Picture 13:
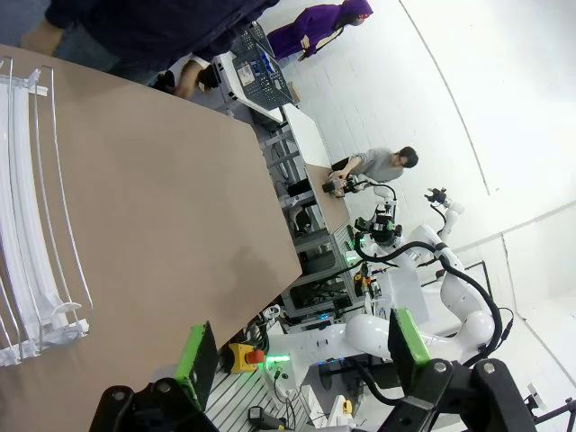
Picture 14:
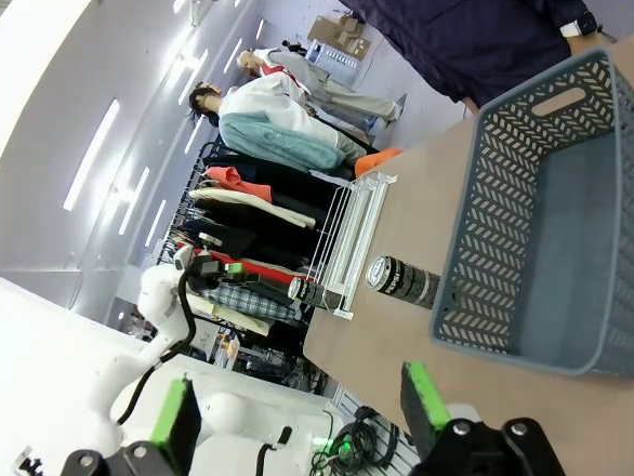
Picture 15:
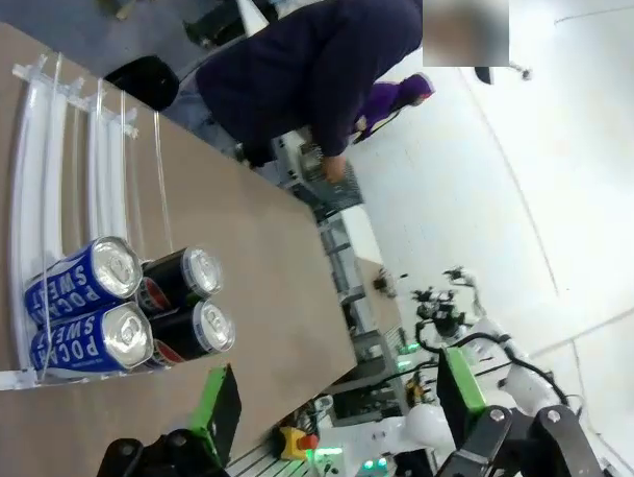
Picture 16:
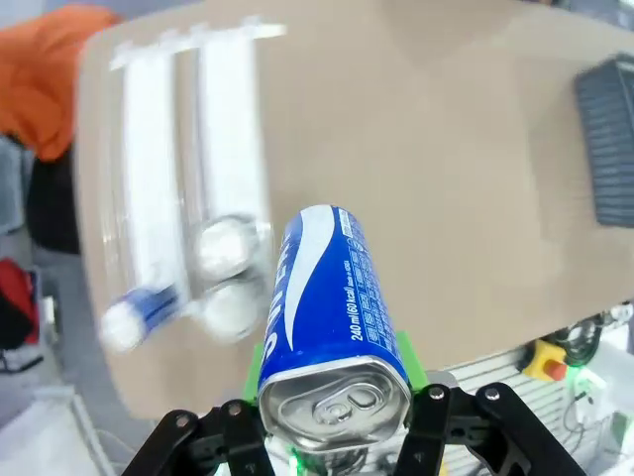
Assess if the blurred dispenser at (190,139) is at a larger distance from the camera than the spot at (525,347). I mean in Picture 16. no
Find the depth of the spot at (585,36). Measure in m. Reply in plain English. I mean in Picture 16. Roughly 0.47 m from the viewpoint.
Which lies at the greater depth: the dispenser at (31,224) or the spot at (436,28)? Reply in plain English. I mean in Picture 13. The more distant is the spot at (436,28).
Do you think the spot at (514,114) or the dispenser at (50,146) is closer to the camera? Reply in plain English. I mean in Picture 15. The dispenser at (50,146), by the look of it.
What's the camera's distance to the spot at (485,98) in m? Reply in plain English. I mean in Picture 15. Close to 3.97 m.
